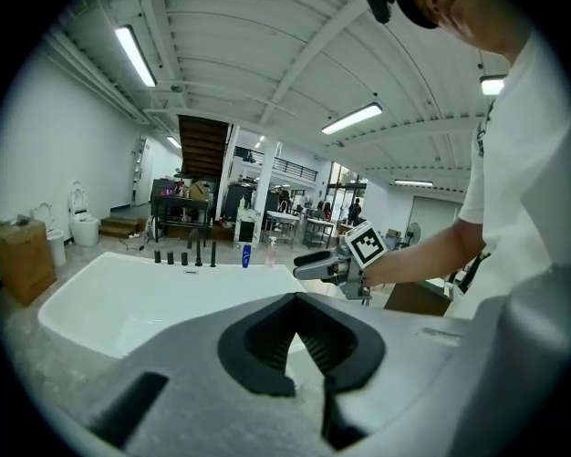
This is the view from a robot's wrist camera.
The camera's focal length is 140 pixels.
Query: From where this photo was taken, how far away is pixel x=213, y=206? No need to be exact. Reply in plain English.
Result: By my estimate, pixel x=213, y=206 is 11 feet from the camera.
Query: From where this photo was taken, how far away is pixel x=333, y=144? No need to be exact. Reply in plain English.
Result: By my estimate, pixel x=333, y=144 is 11 feet from the camera.
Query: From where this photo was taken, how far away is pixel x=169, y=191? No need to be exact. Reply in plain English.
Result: By my estimate, pixel x=169, y=191 is 7 feet from the camera.
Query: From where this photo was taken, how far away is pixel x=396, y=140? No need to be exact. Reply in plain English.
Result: By my estimate, pixel x=396, y=140 is 7 feet from the camera.
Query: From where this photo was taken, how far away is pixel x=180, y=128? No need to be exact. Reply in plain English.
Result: By my estimate, pixel x=180, y=128 is 8 feet from the camera.
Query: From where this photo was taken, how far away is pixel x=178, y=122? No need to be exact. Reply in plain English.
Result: By my estimate, pixel x=178, y=122 is 8 feet from the camera.
